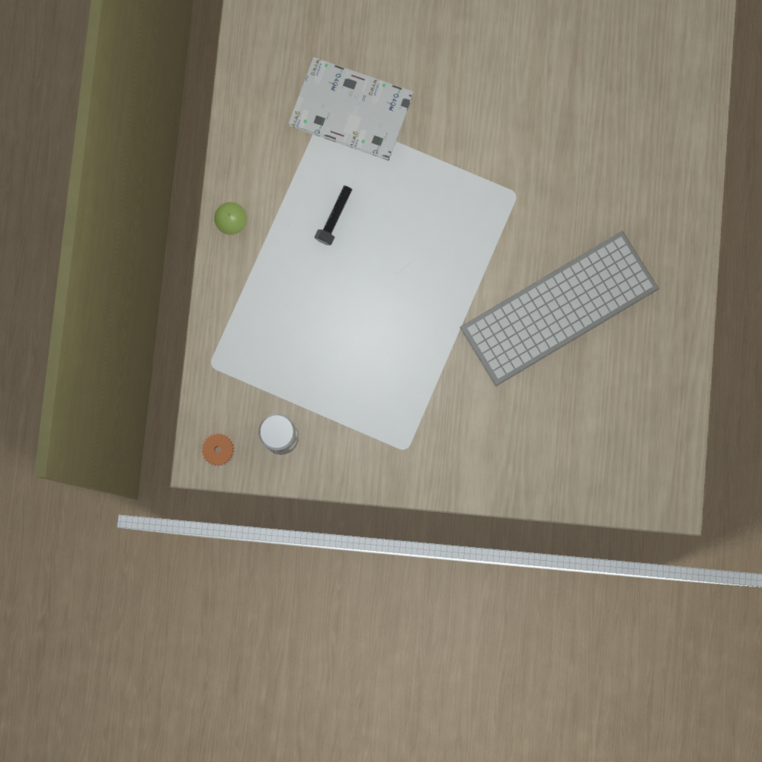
Euclidean the book at [350, 108]–point [512, 358] - 2 ft.
d(the gear at [212, 445], the keyboard at [558, 308]) - 2 ft.
sensor-to-point [110, 150] distance - 9 ft.
point [673, 152] distance from the bolt at [333, 218] - 2 ft.
